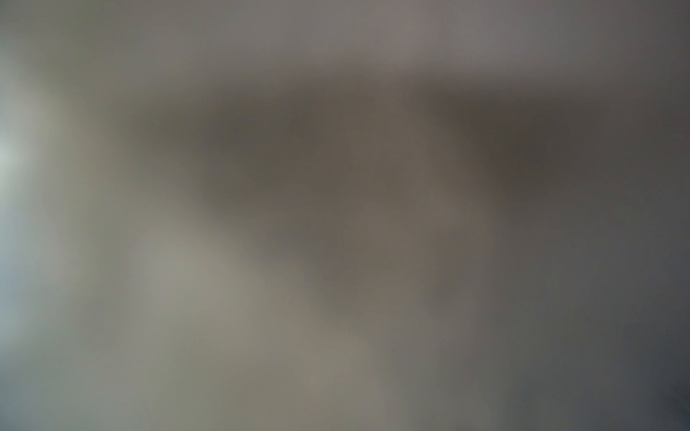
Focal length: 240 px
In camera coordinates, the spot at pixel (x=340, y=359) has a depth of 3.3 centimeters.
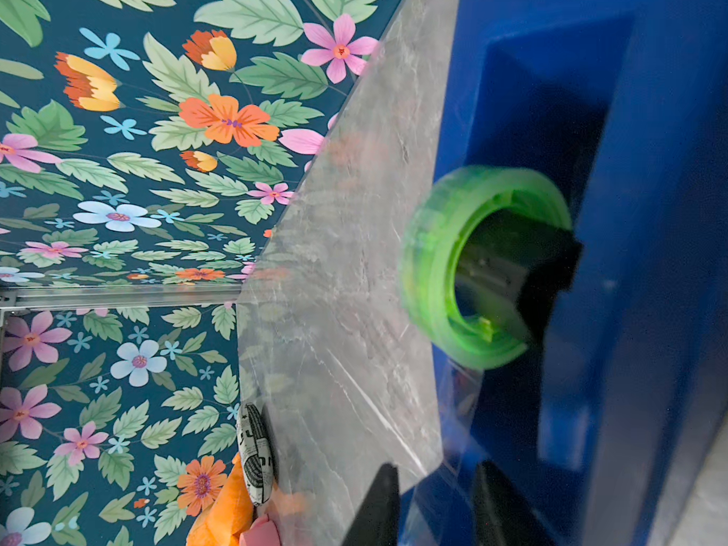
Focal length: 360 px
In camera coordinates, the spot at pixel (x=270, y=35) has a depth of 28.7 centimeters.
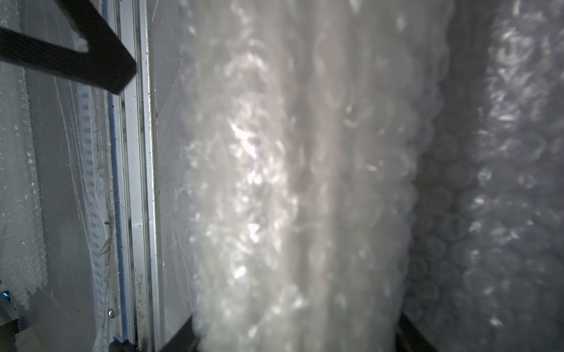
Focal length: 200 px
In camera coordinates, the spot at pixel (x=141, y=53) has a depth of 16.6 centimeters.
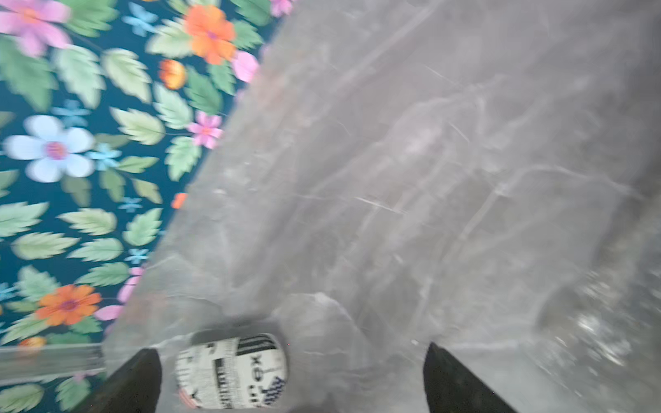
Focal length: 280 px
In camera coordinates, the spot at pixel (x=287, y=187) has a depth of 35.1 centimeters.
